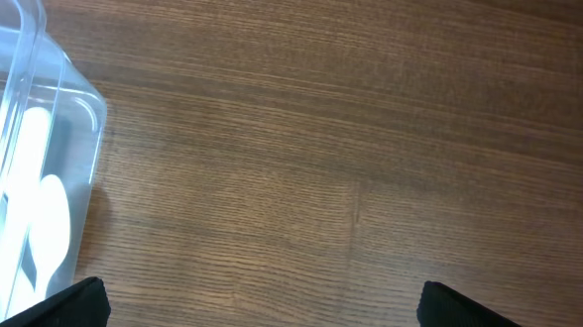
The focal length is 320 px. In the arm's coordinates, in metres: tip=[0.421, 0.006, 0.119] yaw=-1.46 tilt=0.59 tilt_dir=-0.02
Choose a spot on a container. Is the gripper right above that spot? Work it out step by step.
Container: pixel (15, 78)
Where the gripper would land: (247, 257)
Offset right in the image ≈ -0.099 m
Offset up in the image ≈ 0.080 m
Image right, in the arm's axes = (cos(yaw), sin(yaw)) = (cos(-1.46), sin(-1.46)) = (0.111, -0.994)
Image up, in the arm's axes = (-sin(yaw), cos(yaw)) = (0.994, 0.111)
Move = offset right × image right + offset up × image up = -0.099 × (0.111, -0.994) + 0.080 × (0.994, 0.111) = (0.069, 0.107) m
Goal = tip + move = (0.421, 0.006) + (0.069, 0.107) = (0.490, 0.113) m
Length of the move = √(0.069² + 0.107²) = 0.127 m
Lined up (within 0.02 m)? 0.127 ≥ 0.02, so no
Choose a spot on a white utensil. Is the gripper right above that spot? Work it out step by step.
White utensil: pixel (51, 222)
Where the gripper would land: (247, 257)
Offset right in the image ≈ -0.123 m
Offset up in the image ≈ 0.023 m
Image right, in the arm's axes = (cos(yaw), sin(yaw)) = (cos(-1.46), sin(-1.46)) = (0.111, -0.994)
Image up, in the arm's axes = (-sin(yaw), cos(yaw)) = (0.994, 0.111)
Move = offset right × image right + offset up × image up = -0.123 × (0.111, -0.994) + 0.023 × (0.994, 0.111) = (0.009, 0.125) m
Goal = tip + move = (0.421, 0.006) + (0.009, 0.125) = (0.430, 0.131) m
Length of the move = √(0.009² + 0.125²) = 0.125 m
Lined up (within 0.02 m)? 0.125 ≥ 0.02, so no
